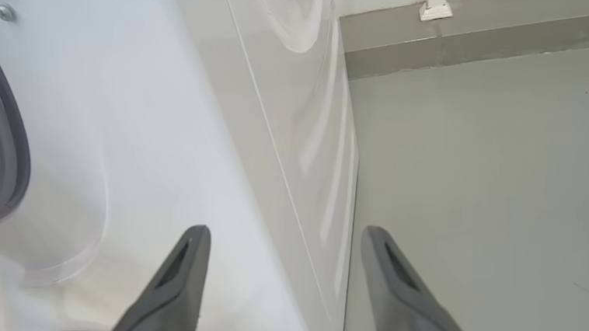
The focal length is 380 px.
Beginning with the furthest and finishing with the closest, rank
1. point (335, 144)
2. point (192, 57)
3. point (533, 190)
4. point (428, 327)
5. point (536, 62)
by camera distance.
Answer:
point (536, 62) → point (533, 190) → point (335, 144) → point (192, 57) → point (428, 327)

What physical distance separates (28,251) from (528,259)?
60.8 centimetres

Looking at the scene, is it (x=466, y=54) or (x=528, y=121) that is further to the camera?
(x=466, y=54)

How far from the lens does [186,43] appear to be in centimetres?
16.8

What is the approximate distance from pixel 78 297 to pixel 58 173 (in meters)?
0.16

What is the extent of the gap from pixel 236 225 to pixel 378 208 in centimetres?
46.0

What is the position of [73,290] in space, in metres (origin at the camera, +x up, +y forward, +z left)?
(-0.119, 0.340, 0.212)

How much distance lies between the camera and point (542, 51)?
37.35 inches

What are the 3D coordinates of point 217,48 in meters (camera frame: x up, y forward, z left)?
(0.057, 0.190, 0.038)

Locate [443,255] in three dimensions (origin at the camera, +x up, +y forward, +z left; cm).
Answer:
(-13.3, 55.8, -21.9)

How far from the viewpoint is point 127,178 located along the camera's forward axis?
0.741ft

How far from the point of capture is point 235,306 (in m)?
0.31

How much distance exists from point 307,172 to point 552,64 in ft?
2.73

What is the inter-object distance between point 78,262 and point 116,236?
3.20 inches

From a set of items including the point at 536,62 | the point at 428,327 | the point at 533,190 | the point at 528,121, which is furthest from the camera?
the point at 536,62

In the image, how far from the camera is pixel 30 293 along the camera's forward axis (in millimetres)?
362

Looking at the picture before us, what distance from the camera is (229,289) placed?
0.952 ft

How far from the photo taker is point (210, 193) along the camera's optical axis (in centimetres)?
22.3

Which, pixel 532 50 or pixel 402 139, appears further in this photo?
pixel 532 50

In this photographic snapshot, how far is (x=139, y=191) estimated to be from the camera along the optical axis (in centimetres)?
23.3

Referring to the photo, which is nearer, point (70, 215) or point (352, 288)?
point (70, 215)

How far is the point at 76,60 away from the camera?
0.18 meters

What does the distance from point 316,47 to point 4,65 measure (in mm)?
289
